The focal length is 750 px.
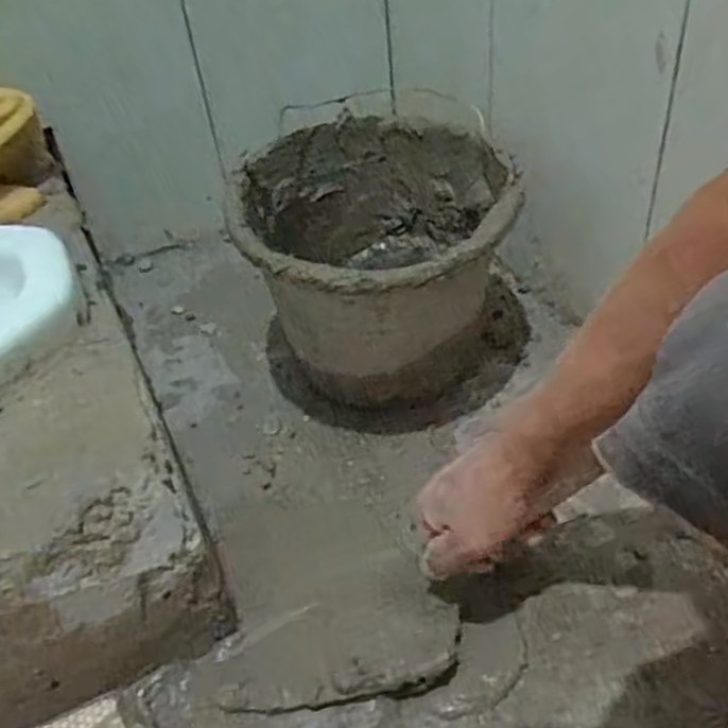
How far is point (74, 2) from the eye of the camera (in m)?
0.913

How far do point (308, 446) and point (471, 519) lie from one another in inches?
10.80

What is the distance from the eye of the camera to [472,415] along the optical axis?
2.390 ft

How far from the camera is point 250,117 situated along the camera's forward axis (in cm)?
131.5

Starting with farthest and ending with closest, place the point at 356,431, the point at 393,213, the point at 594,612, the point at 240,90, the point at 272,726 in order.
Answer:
the point at 240,90 > the point at 393,213 > the point at 356,431 > the point at 594,612 > the point at 272,726

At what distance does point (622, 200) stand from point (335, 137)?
31.5cm

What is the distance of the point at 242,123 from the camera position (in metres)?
1.305

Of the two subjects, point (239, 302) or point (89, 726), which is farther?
point (239, 302)

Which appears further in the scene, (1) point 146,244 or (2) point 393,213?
(1) point 146,244

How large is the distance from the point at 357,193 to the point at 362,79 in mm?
649

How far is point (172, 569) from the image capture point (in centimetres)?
48.8

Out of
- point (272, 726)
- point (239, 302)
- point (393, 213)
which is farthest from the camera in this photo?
point (239, 302)

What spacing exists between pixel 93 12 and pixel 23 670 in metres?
0.797

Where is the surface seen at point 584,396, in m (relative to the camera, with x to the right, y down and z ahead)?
(0.122, 0.018, 0.419)

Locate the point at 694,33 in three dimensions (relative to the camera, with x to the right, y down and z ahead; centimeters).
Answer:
(22.2, -22.2, 50.4)

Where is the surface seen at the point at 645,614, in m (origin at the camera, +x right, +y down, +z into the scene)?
(0.203, 0.181, 0.542)

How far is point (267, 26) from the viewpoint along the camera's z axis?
114.1cm

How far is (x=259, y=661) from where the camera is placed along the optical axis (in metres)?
0.535

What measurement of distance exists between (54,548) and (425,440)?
0.363m

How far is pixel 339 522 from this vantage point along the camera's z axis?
0.644m

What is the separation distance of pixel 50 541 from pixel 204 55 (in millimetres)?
896

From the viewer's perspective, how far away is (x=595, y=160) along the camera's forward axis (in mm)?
804

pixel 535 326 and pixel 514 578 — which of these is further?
pixel 535 326
